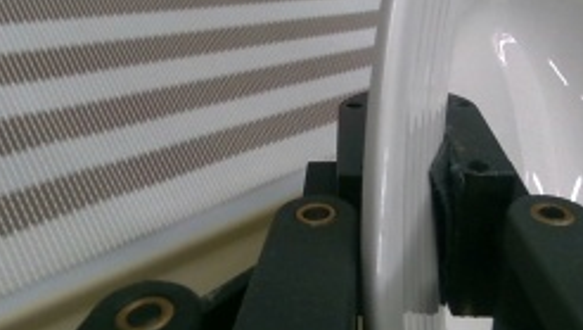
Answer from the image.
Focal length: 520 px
Say which is more distant from the camera: the spot at pixel (292,72) or the plate at (522,22).
spot at pixel (292,72)
Need to know if the spot at pixel (240,146) is further from the camera than the spot at pixel (501,248). True or false?
true
Which is further into the scene, the spot at pixel (541,305) or the spot at pixel (366,41)?
spot at pixel (366,41)
Which is nearer to the camera, would you say: the spot at pixel (1,243) or the spot at pixel (43,98)?
spot at pixel (1,243)
The spot at pixel (366,41) and the plate at (522,22): distance in mm?
119
I need the actual distance from the spot at pixel (43,98) to the spot at pixel (240,146), not the on-screen one. (Unit: mm)
68
